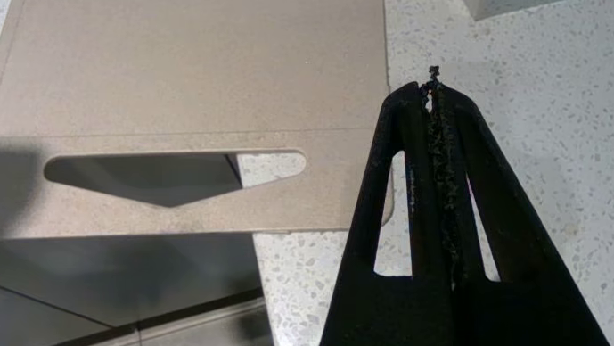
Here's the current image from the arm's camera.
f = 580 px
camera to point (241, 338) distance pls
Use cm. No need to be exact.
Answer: 104 cm.
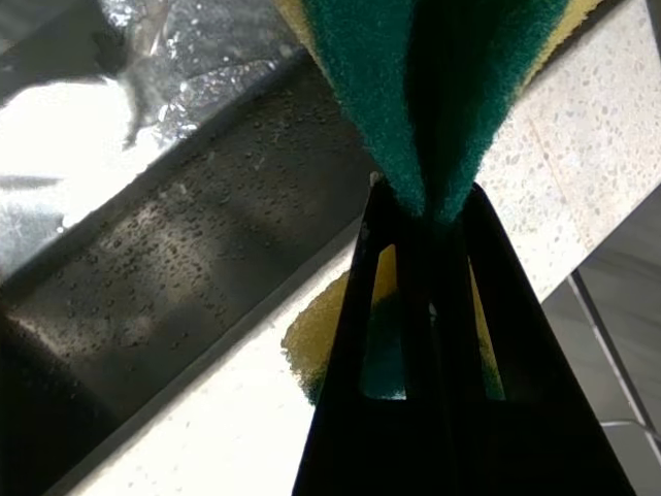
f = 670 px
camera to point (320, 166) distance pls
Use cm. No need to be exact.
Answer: 41 cm.
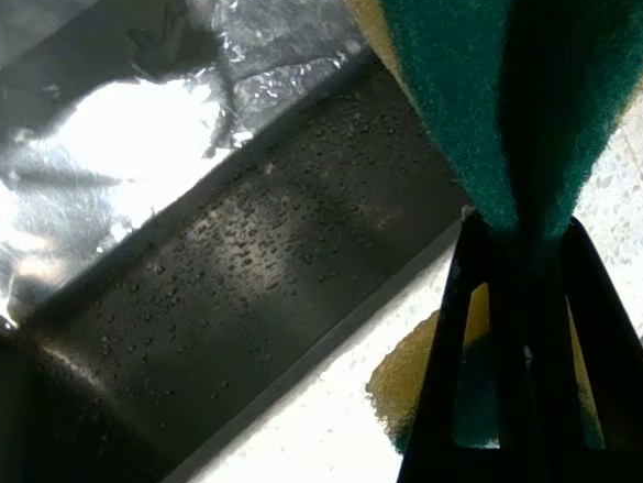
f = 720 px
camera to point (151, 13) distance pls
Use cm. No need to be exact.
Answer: 41 cm.
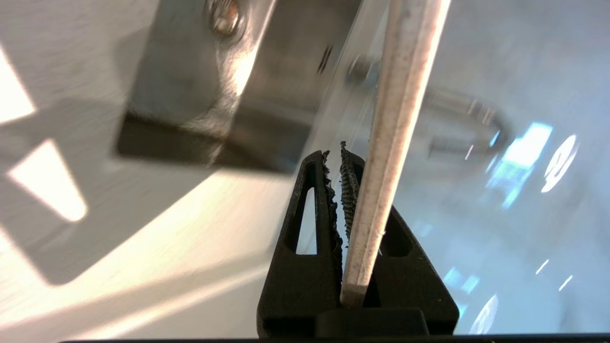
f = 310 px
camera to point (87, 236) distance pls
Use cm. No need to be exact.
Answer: 29 cm.
